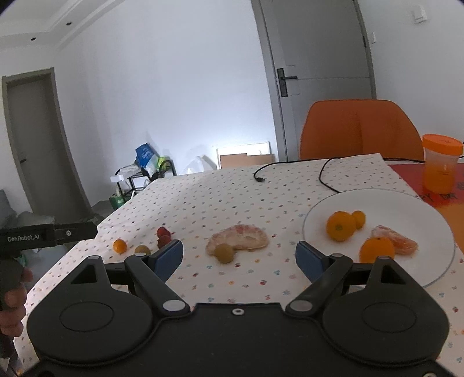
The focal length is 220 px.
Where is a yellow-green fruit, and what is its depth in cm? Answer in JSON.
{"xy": [224, 253], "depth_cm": 27.3}
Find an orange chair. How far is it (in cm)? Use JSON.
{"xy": [360, 130], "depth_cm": 68.1}
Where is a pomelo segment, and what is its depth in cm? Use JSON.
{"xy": [395, 242], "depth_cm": 20.5}
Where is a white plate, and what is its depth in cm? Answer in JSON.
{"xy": [406, 209], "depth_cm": 25.0}
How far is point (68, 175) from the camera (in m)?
2.045
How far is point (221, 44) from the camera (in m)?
1.471
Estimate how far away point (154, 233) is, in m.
0.377
